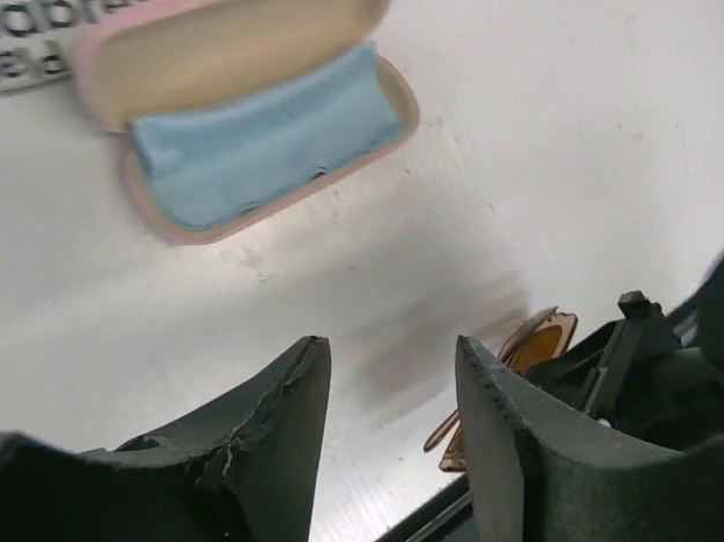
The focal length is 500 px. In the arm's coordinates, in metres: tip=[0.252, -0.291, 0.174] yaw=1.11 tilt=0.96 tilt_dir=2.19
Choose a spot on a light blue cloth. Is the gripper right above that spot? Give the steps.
Light blue cloth: at (233, 154)
Going straight down, the gripper lands at: (250, 312)
Error right in the picture ≈ -0.012 m
Error up in the picture ≈ 0.083 m
Picture right, in the arm's axes = (cos(yaw), sin(yaw)) = (cos(1.11), sin(1.11)) = (0.445, 0.896)
Picture up, in the arm's axes = (-sin(yaw), cos(yaw)) = (-0.896, 0.445)
Move = error right * picture right + error up * picture up = -0.012 * (0.445, 0.896) + 0.083 * (-0.896, 0.445) = (-0.080, 0.026) m
Goal = tip + move = (0.252, -0.291) + (-0.080, 0.026) = (0.172, -0.265) m
Length of the move = sqrt((-0.080)^2 + 0.026^2) = 0.084 m
Lined up (within 0.02 m)? 0.084 >= 0.02, so no
